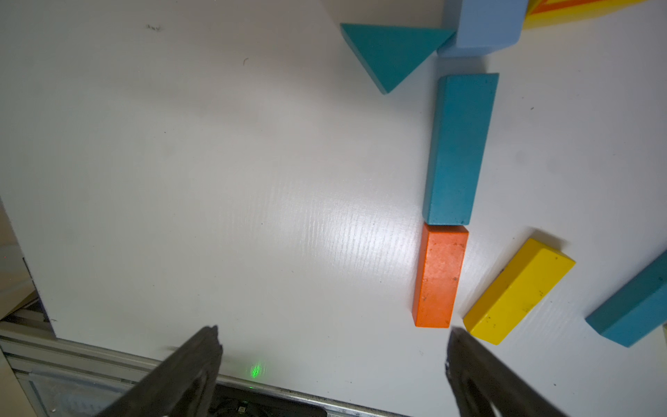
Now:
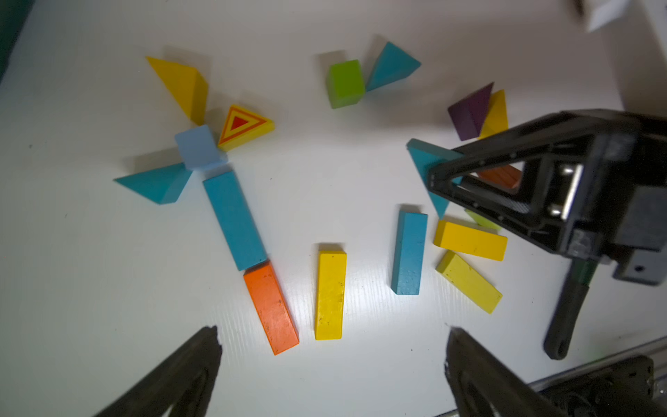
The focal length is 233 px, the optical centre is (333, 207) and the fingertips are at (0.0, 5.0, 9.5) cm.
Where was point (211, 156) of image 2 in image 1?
[509, 35]
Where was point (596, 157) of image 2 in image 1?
out of view
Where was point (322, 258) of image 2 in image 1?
[541, 253]
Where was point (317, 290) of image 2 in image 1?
[503, 284]
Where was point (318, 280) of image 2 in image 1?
[508, 273]
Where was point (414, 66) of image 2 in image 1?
out of view
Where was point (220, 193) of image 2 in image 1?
[461, 105]
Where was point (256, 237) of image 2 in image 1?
[472, 193]
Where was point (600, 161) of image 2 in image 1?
out of view
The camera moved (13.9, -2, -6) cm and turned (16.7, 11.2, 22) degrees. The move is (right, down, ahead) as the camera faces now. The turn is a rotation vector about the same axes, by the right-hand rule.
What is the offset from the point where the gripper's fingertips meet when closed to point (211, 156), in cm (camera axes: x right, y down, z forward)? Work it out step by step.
Match in image 1: (509, 35)
Lens distortion: small
Corrected for the turn = (509, 35) rotated by (-16.7, -11.2, -22) degrees = (380, 100)
Disparity in x = 380 - 211 = 169 px
Pixels from centre = 380 - 333 = 47 px
Depth = (focal length * move right - pixels from centre * move ahead) / disparity = (233 * 13.9 - 47 * (-6)) / 169 = (3238.7 - (-282)) / 169 = 3520.7 / 169 = 20.8 cm
Right of the camera ~ -10.9 cm
Down from the camera ~ -4.3 cm
From the fingertips = (right, down, depth) - fingertips = (-10.9, -4.3, 20.8) - (0.0, 5.0, 9.5) = (-10.9, -9.3, 11.3) cm
Would closing now pinch that exact spot? no
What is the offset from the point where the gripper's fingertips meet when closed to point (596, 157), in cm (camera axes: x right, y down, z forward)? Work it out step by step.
Match in image 1: out of view, so can't triangulate
Depth by eye ~ 11.3 cm
Right of the camera = (x - centre x) * depth / focal length = (596 - 333) * 11.3 / 233 = 12.8 cm
Down from the camera = (y - centre y) * depth / focal length = (157 - 207) * 11.3 / 233 = -2.4 cm
From the fingertips = (right, down, depth) - fingertips = (12.8, -2.4, 11.3) - (0.0, 5.0, 9.5) = (12.8, -7.4, 1.8) cm
Would closing now pinch that exact spot? no
